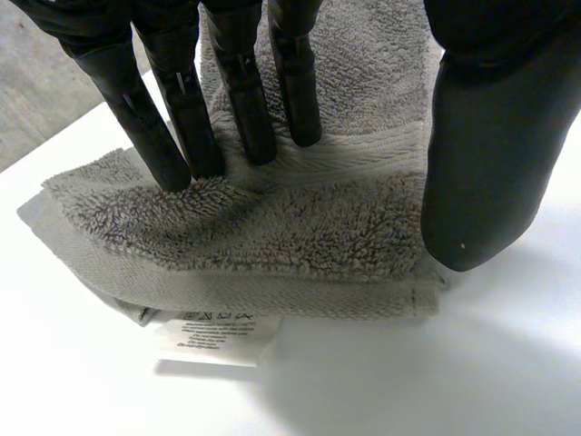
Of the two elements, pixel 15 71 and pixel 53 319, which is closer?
pixel 53 319

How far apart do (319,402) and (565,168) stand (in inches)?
10.55

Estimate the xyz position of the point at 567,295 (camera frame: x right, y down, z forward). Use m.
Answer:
(0.175, 0.047, 0.223)

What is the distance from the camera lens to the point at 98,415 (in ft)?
0.81

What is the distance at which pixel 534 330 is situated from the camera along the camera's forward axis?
0.701ft

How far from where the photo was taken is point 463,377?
20.5 cm

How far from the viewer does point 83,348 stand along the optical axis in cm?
29.0

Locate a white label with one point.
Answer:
(213, 335)

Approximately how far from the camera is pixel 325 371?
0.745ft

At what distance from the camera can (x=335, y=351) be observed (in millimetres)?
235

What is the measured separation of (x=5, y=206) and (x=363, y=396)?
20.87 inches

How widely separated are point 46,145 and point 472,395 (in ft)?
2.26

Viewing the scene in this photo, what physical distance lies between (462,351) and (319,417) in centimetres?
9.5

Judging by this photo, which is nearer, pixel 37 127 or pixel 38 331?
pixel 38 331

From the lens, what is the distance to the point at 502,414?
18.8cm

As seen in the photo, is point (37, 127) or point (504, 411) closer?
point (504, 411)

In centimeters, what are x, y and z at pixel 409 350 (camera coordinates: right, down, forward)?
(7.5, 8.1, 22.3)

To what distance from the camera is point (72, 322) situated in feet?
1.03
